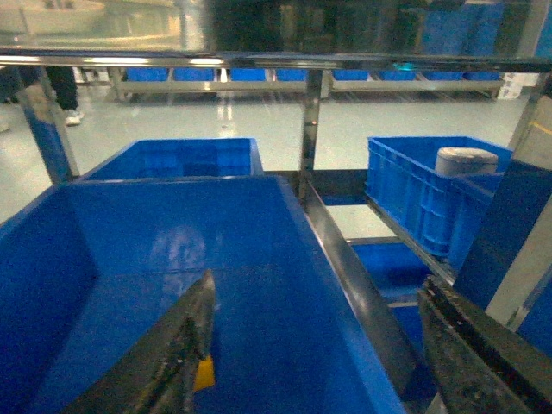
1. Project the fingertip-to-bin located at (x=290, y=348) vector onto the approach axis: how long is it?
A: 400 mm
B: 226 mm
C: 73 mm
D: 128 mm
B: 226 mm
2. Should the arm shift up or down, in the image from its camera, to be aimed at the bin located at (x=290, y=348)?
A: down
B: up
A: down
